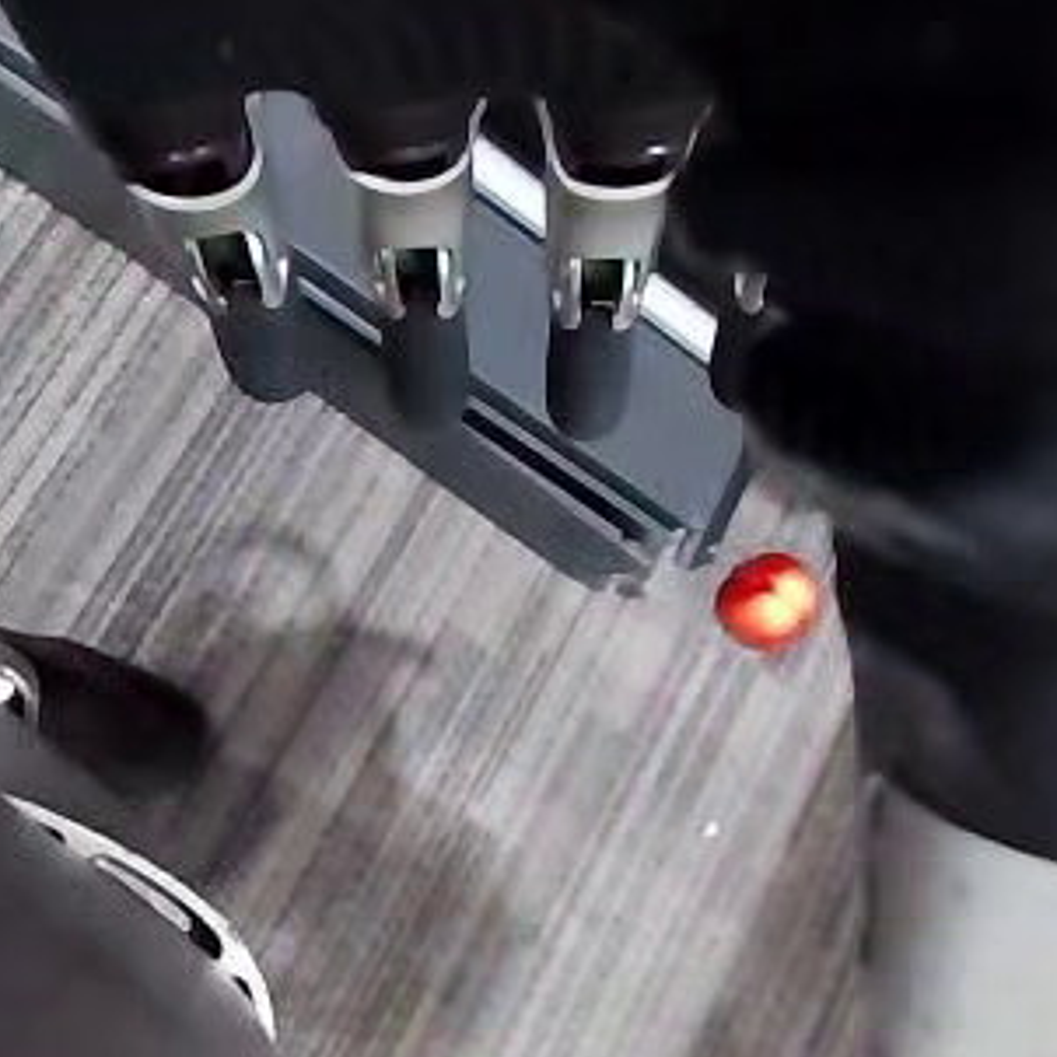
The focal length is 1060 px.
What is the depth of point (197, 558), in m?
0.577
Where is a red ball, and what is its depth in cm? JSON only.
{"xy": [771, 600], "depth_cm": 62.6}
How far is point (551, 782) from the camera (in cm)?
63.4
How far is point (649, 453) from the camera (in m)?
0.511
